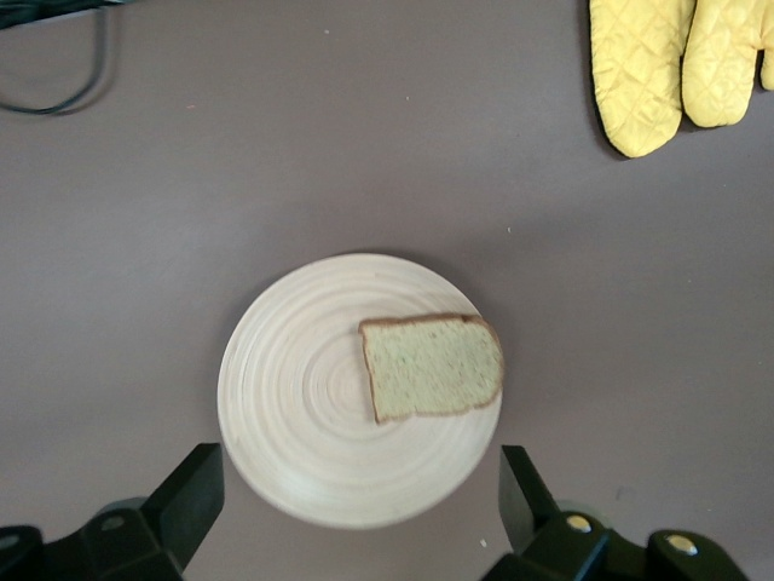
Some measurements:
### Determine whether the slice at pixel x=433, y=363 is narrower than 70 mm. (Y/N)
N

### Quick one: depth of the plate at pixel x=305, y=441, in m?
About 0.522 m

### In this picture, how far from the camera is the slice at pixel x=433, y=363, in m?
About 0.495 m

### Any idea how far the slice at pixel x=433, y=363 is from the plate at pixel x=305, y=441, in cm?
About 16.9 cm

